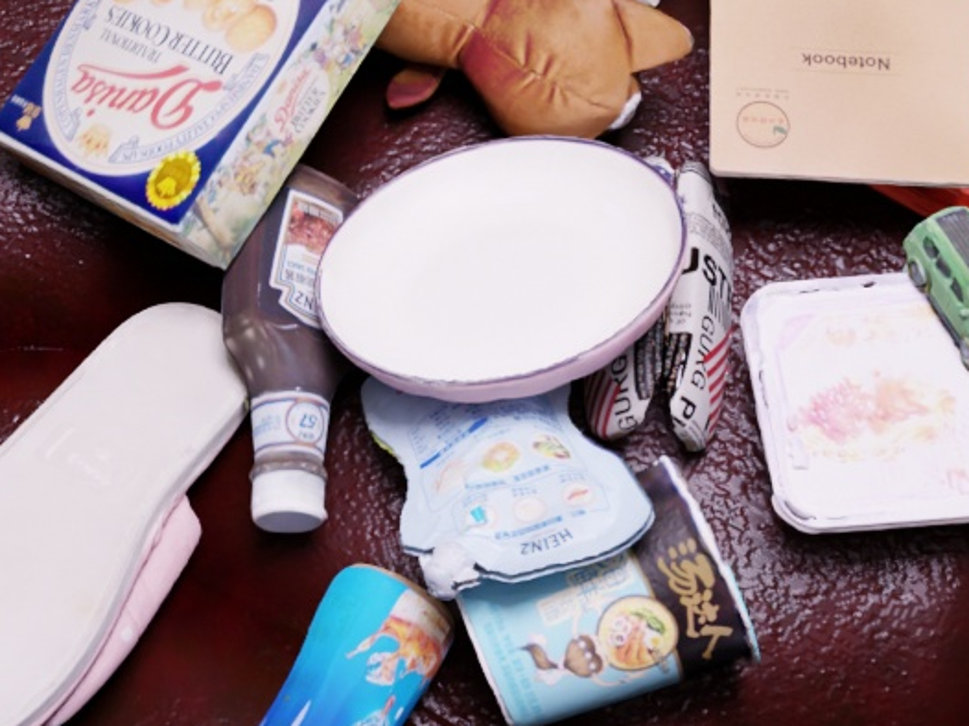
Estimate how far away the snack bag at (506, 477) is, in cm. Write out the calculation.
Opposite edges: (401, 511), (653, 511)
True span ≈ 12.2 cm
Span in pixels = 653 - 401 = 252 px
Focal length ≈ 1690 px
Depth = focal length × true span / span in pixels = 1690 × 12.2 / 252 = 81.8 cm
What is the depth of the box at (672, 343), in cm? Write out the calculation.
Opposite edges: (710, 178), (597, 438)
True span ≈ 15.1 cm
Span in pixels = √((710 - 597)² + (438 - 178)²) = 283 px
Depth = focal length × true span / span in pixels = 1690 × 15.1 / 283 = 90.2 cm
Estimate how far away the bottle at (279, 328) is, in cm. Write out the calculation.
Opposite edges: (301, 166), (268, 531)
True span ≈ 19.0 cm
Span in pixels = √((301 - 268)² + (531 - 166)²) = 366 px
Depth = focal length × true span / span in pixels = 1690 × 19.0 / 366 = 87.7 cm
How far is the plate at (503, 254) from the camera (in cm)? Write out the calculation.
Opposite edges: (319, 266), (681, 263)
True span ≈ 18.5 cm
Span in pixels = √((681 - 319)² + (266 - 263)²) = 362 px
Depth = focal length × true span / span in pixels = 1690 × 18.5 / 362 = 86.4 cm
